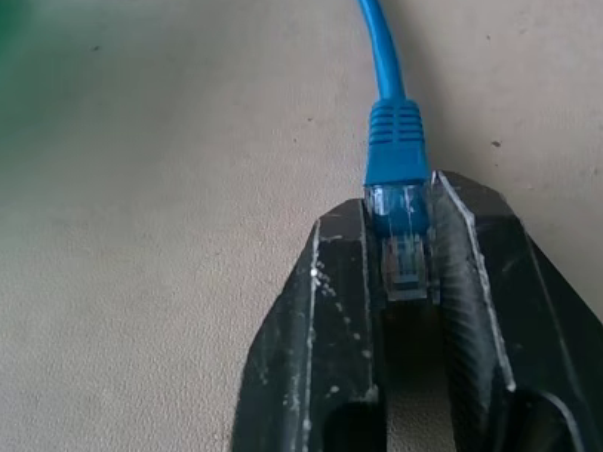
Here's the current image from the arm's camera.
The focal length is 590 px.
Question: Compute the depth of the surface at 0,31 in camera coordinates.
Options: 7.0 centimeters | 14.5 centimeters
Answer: 14.5 centimeters

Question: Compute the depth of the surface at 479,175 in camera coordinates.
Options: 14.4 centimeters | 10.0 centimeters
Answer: 10.0 centimeters

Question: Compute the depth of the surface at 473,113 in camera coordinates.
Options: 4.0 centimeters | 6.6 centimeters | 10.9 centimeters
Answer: 10.9 centimeters

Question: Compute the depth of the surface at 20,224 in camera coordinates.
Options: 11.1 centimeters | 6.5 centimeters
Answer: 11.1 centimeters

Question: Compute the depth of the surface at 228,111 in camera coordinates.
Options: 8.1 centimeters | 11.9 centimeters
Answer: 11.9 centimeters

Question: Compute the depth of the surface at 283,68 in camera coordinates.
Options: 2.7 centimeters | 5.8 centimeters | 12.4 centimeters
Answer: 12.4 centimeters

